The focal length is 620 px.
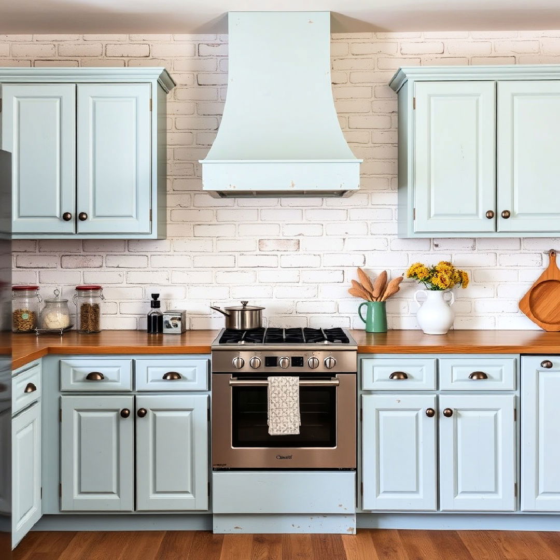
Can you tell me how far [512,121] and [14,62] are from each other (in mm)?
2779

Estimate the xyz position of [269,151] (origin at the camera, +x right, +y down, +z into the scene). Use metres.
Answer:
(-0.05, -0.63, 3.04)

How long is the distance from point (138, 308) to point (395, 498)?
1.75 m

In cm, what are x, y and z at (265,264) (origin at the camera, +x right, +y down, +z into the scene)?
(-9, -9, 356)

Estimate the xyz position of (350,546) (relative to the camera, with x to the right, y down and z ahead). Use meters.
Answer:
(0.33, 1.23, 2.84)

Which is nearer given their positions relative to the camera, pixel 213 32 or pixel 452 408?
pixel 452 408

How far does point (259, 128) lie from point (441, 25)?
124 cm

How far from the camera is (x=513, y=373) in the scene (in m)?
2.93

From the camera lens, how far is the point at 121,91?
3.19m

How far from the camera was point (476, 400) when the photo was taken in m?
2.93

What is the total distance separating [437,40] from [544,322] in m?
1.72

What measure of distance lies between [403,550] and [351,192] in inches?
70.8

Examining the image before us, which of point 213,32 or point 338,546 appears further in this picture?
point 213,32

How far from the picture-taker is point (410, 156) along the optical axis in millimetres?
3230

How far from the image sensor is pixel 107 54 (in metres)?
3.53

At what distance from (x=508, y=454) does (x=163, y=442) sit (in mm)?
1643

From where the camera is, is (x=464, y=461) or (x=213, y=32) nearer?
(x=464, y=461)

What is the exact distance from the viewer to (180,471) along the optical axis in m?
2.94

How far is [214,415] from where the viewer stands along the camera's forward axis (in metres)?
2.91

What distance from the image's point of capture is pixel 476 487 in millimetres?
2938

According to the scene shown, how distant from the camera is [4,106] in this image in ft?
10.5
